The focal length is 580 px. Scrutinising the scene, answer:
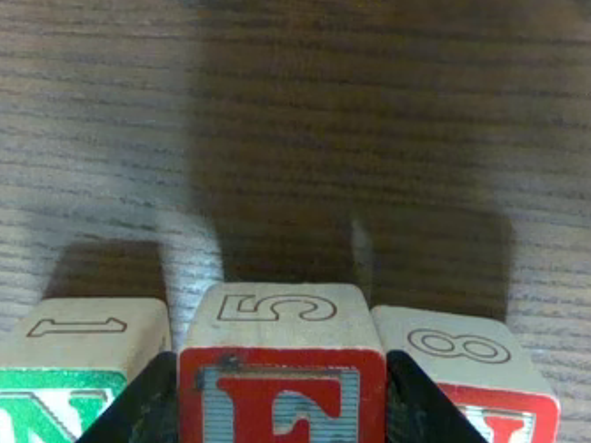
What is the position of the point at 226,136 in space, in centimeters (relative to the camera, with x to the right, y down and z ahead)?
(-1.4, -1.8, 11.8)

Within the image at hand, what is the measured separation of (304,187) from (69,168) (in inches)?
1.97

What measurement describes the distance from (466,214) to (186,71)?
0.214ft

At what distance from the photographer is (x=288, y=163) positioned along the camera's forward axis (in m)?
0.119

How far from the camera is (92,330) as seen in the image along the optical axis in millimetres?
113

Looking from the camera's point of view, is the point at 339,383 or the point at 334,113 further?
the point at 334,113

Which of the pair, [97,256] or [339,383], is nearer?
[339,383]

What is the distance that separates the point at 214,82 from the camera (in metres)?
0.115

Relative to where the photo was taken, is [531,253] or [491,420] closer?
[491,420]

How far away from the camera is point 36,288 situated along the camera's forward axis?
12.7 cm

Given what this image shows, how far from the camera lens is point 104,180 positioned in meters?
0.120

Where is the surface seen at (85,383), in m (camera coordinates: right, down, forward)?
(-0.037, 0.028, 0.100)

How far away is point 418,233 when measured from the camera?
123 millimetres

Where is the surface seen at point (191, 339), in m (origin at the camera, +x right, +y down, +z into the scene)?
(-0.016, 0.018, 0.087)

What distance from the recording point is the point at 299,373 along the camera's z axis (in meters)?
0.084

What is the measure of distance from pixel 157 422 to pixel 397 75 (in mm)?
78

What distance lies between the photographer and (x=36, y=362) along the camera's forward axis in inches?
3.98

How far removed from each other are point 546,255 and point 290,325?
64 millimetres

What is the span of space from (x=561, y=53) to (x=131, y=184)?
0.091 m

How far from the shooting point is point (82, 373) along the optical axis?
0.099m
